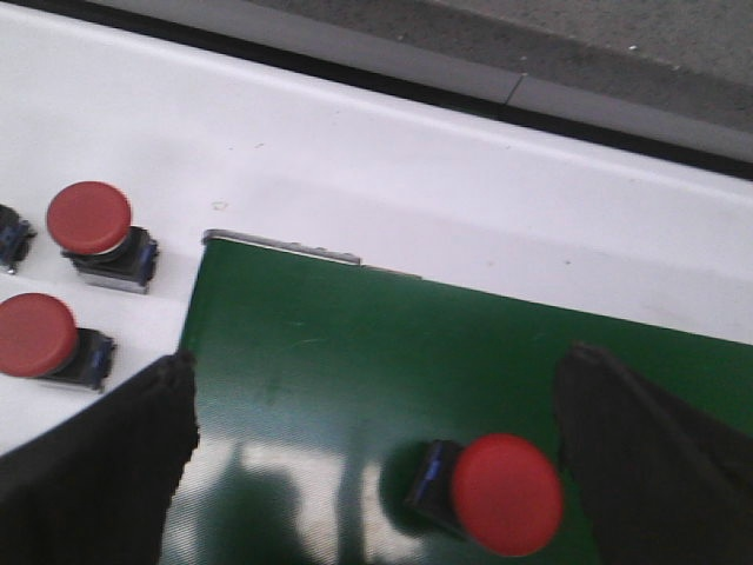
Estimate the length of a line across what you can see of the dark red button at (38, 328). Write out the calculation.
True span ~ 3.6 cm
Edges: (38, 293), (38, 376)
Apparent span = 376 - 293 = 83 px
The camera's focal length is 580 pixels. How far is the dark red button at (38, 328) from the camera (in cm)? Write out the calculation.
Distance = focal length * true span / apparent span = 580 * 3.6 / 83 = 25.2 cm
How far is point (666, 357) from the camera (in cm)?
30.1
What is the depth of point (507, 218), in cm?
39.4
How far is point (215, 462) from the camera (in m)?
0.25
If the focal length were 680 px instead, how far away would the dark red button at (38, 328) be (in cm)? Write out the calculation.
Distance = focal length * true span / apparent span = 680 * 3.6 / 83 = 29.5 cm
